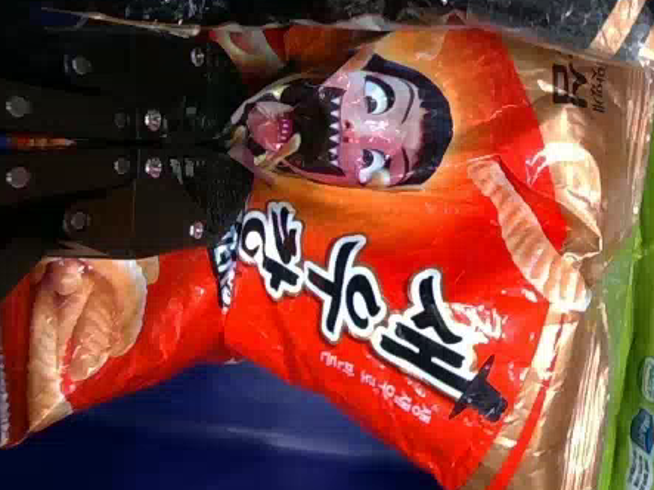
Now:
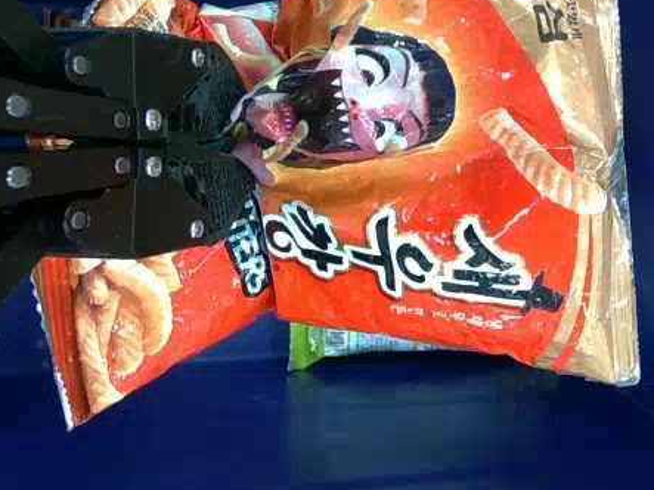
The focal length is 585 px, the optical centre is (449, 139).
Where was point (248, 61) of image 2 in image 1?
moved
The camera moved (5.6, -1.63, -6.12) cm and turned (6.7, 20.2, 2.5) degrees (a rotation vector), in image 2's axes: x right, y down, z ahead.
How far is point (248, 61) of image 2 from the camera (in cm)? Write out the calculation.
Match in image 1: it moved, so can't triangulate
Depth by eye ≈ 18.9 cm
